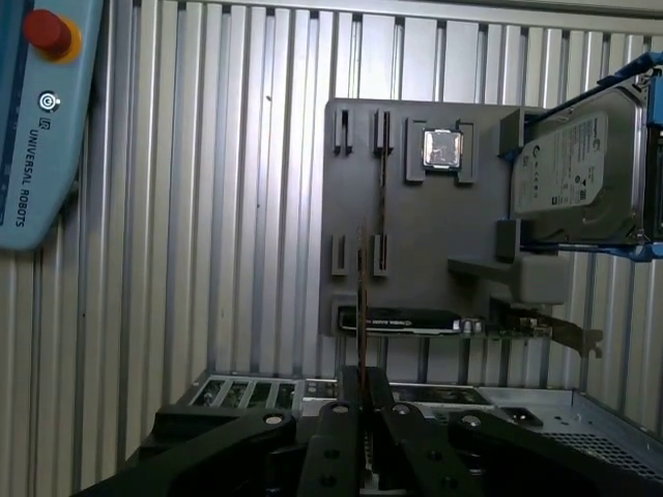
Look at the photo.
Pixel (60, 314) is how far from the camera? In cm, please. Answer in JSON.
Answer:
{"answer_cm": 37.2}
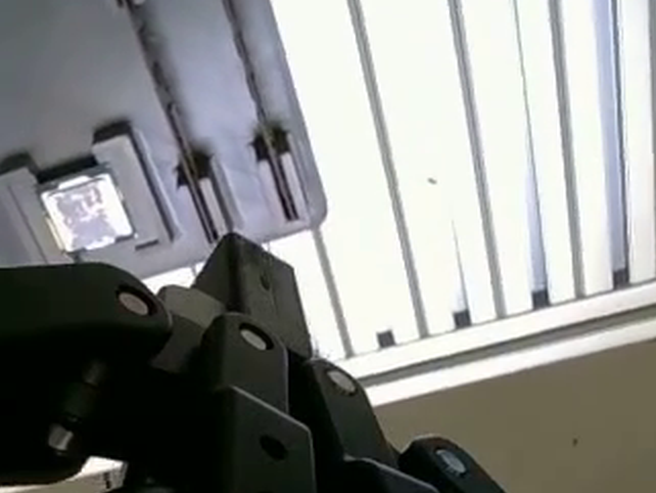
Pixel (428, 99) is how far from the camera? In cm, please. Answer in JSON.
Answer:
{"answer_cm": 37.1}
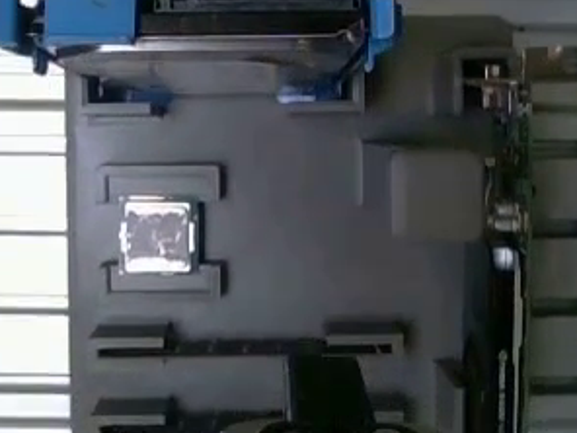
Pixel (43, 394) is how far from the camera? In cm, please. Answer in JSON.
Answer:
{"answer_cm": 38.6}
